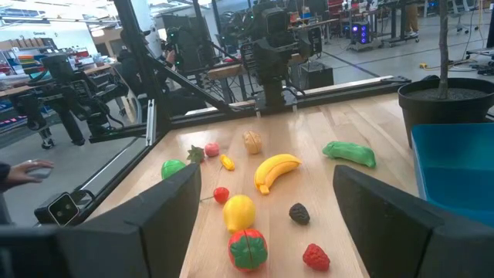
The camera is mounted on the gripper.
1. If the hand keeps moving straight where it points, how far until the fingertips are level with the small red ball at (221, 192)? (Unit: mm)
Close to 242 millimeters.
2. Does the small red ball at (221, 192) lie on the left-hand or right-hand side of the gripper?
The answer is left.
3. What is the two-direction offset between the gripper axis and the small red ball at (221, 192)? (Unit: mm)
Move 49 millimeters to the left and 162 millimeters down.
